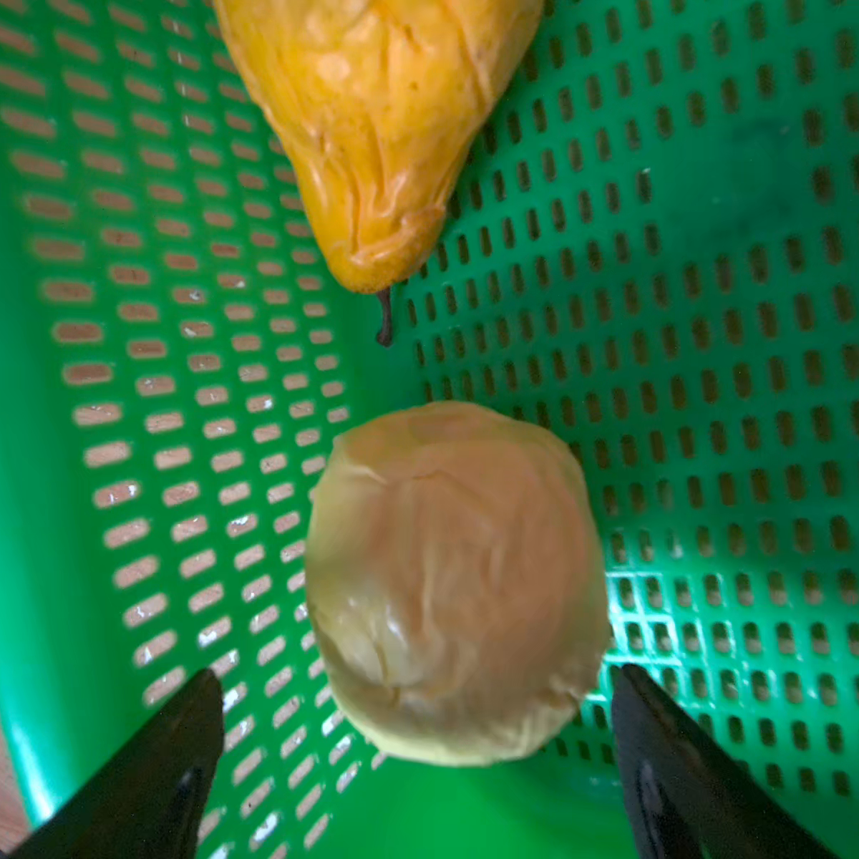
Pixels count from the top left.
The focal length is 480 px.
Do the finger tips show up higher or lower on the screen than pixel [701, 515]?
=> lower
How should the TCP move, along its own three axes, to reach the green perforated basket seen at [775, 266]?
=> 0.079 metres to the right, 0.068 metres up and 0.049 metres forward
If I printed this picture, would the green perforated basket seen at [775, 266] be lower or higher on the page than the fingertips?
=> higher
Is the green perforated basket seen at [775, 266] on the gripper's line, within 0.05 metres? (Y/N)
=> N
